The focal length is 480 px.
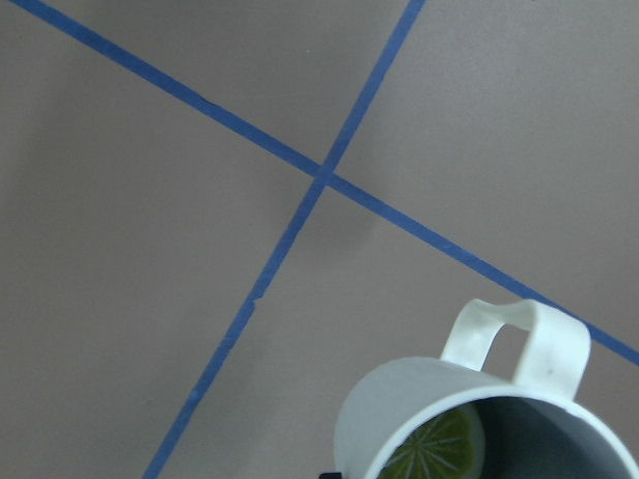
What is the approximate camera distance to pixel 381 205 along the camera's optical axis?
1.156 feet

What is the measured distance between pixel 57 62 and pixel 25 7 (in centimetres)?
3.7

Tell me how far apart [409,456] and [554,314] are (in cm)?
7.9

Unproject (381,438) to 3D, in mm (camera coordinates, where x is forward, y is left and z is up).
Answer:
(157, -20, -65)

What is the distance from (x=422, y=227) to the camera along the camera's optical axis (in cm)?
35.9

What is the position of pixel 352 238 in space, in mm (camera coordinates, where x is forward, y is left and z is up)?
(352, -24, 0)

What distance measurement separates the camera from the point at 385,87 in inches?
13.46

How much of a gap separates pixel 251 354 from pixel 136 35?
0.230 m

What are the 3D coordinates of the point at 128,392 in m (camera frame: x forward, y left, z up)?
(0.341, 0.136, -0.109)

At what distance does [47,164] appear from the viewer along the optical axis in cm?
31.4

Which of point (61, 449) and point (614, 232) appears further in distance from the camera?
point (614, 232)

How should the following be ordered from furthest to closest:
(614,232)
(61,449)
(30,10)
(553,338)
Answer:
(614,232) > (61,449) > (30,10) > (553,338)

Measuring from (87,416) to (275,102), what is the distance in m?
0.258

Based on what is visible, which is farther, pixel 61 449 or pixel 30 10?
pixel 61 449

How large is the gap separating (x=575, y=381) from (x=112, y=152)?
11.52 inches

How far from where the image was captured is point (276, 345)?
1.160 ft

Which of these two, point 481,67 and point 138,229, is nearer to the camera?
point 138,229

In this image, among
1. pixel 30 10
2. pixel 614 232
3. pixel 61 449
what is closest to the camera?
pixel 30 10

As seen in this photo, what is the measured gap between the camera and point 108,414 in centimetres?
34.1

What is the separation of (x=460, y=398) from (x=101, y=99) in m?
0.284

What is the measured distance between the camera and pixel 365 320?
362mm

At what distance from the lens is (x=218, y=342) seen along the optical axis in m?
0.347

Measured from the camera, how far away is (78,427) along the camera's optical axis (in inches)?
13.35
